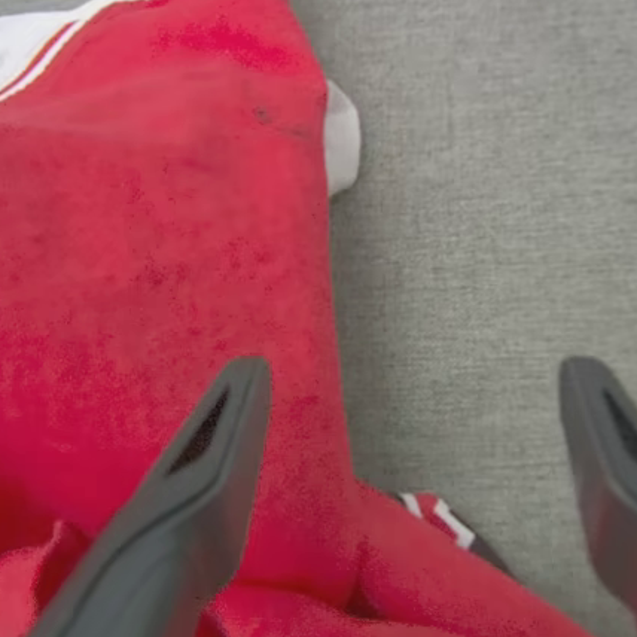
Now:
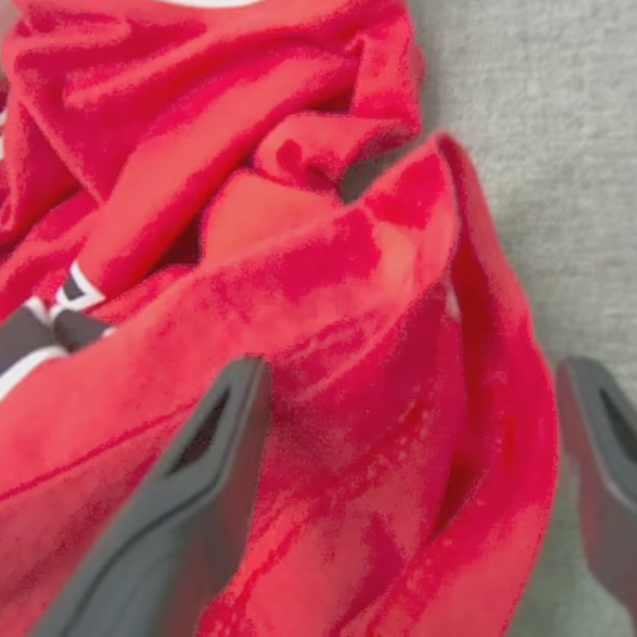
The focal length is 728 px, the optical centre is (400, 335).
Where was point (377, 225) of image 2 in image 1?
out of view
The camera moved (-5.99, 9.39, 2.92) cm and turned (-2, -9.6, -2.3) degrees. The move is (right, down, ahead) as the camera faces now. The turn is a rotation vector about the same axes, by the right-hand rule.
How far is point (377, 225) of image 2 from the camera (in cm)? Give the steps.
Same point in image 1: out of view, so can't triangulate
Depth ~ 12.1 cm
